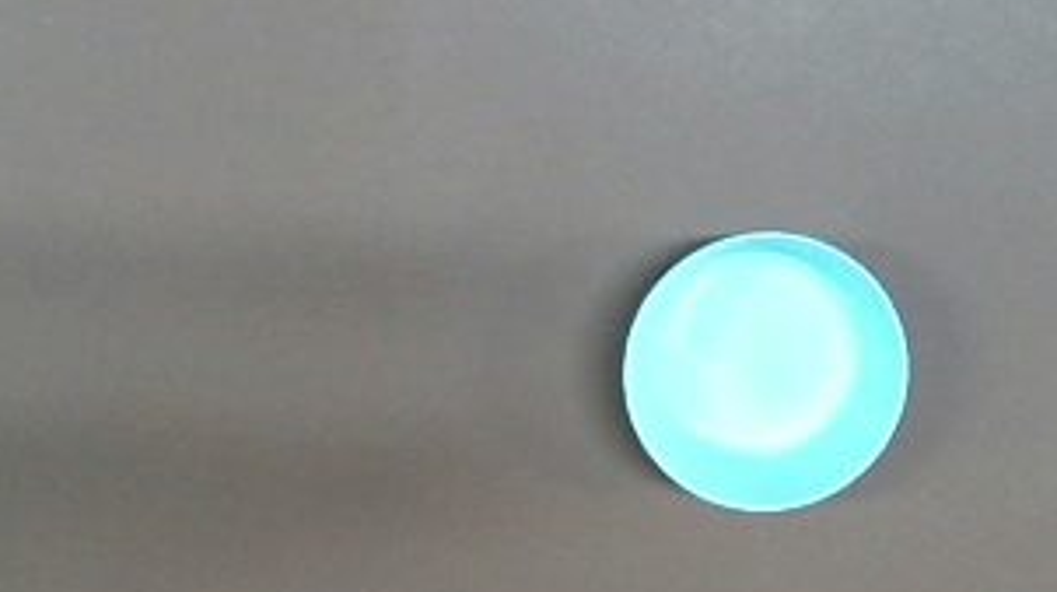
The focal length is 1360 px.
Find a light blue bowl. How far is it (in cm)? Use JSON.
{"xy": [768, 362], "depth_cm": 59.9}
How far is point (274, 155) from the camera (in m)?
0.592
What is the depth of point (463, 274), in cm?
60.0
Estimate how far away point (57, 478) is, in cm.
61.8
